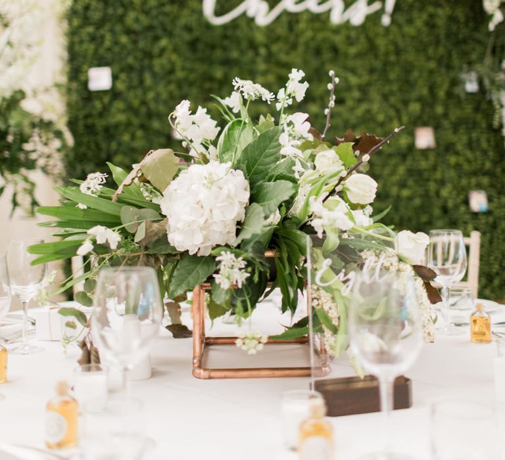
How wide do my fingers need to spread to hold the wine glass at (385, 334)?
8.1 centimeters, roughly.
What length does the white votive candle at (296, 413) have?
My estimate is 7.0 centimeters.
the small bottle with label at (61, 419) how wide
The small bottle with label at (61, 419): about 3.6 centimeters.
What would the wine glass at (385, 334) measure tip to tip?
Approximately 21.0 centimeters.
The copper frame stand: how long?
It's about 20.7 centimeters long.
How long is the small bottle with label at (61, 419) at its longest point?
It's about 8.1 centimeters long.
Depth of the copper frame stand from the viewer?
The copper frame stand sits about 143.8 centimeters away.
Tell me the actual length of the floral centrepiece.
My estimate is 58.6 centimeters.
